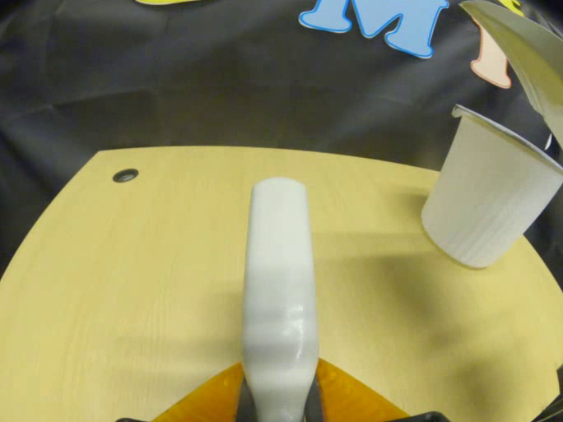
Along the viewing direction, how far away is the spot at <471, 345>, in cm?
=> 24.3 centimetres.
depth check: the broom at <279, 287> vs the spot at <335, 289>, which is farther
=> The spot at <335, 289>.
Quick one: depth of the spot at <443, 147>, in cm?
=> 65.8 centimetres.
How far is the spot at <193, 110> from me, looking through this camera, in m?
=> 0.531 metres.
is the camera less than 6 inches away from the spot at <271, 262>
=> Yes.
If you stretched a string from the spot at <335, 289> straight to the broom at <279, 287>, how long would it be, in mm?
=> 216 millimetres.
